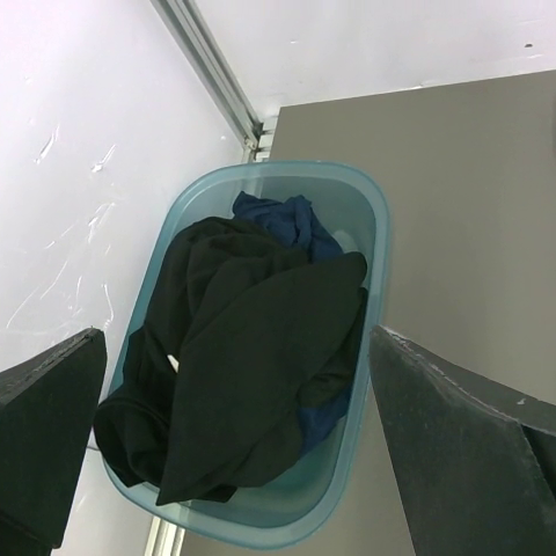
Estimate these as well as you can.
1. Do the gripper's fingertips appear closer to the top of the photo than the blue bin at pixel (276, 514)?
Yes.
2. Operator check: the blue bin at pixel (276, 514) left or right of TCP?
Should be right.
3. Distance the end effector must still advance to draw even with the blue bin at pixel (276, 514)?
Still 1.3 cm.
